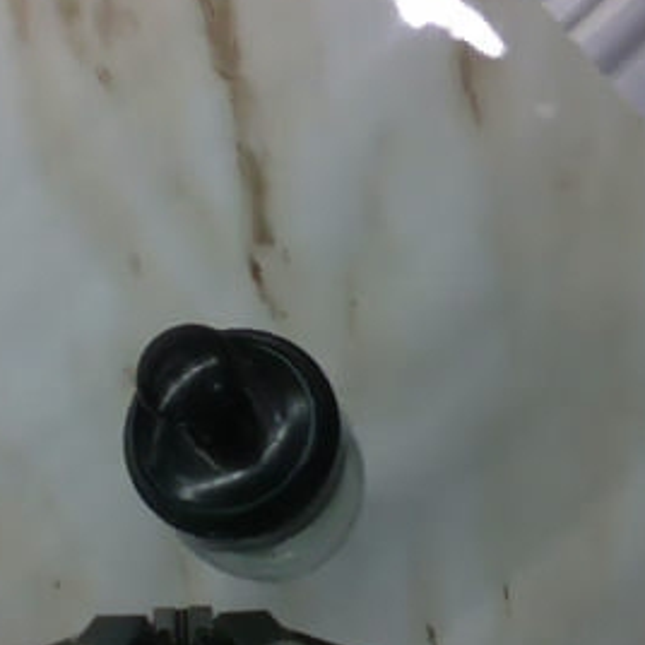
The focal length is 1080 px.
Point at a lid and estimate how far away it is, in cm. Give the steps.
Position in the image: (234, 407)
Edges: (126, 425), (339, 444)
Apparent size = sqrt((339 - 126)^2 + (444 - 425)^2) = 214 px
Real size: about 6.1 cm
Distance from the camera = focal length * real size / apparent size = 1080 * 6.1 / 214 = 30.8 cm
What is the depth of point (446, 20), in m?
0.415
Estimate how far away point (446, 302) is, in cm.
42.1
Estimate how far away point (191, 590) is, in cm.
42.2
